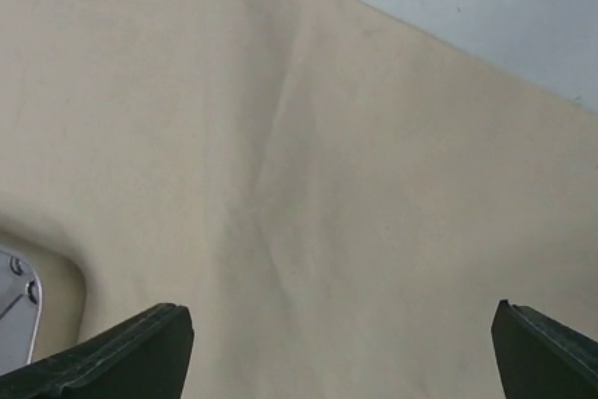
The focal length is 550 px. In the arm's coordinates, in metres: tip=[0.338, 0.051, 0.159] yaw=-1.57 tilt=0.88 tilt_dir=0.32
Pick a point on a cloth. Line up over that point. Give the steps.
Cloth: at (244, 148)
Spot straight below the gripper: (438, 263)
Offset right in the picture ≈ -0.119 m
Offset up in the picture ≈ 0.066 m
Picture right, in the arm's axes = (cos(yaw), sin(yaw)) = (cos(-1.57), sin(-1.57)) = (0.001, -1.000)
Picture up, in the arm's axes = (-sin(yaw), cos(yaw)) = (1.000, 0.001)
Move = offset right × picture right + offset up × picture up = -0.119 × (0.001, -1.000) + 0.066 × (1.000, 0.001) = (0.066, 0.119) m
Goal = tip + move = (0.338, 0.051) + (0.066, 0.119) = (0.404, 0.170) m
Length of the move = √(0.066² + 0.119²) = 0.136 m
Lined up already (within 0.02 m)? 0.136 ≥ 0.02, so no
